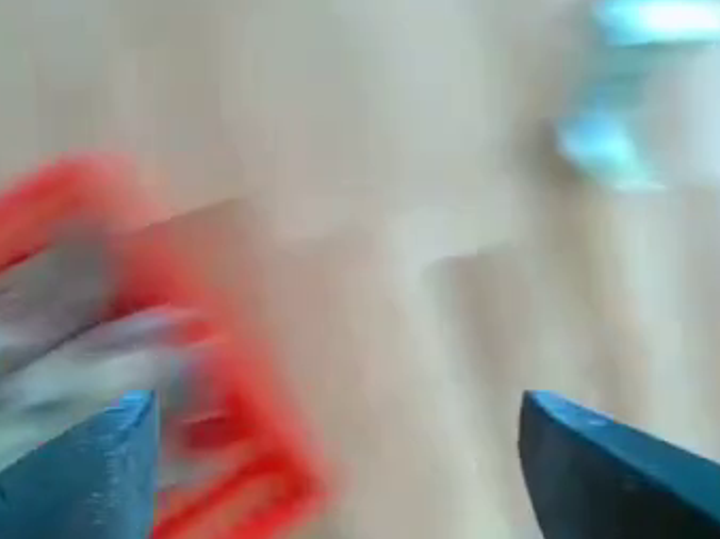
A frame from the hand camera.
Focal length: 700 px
Distance from the fingertips to the red basket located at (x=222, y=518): 10.5 cm.
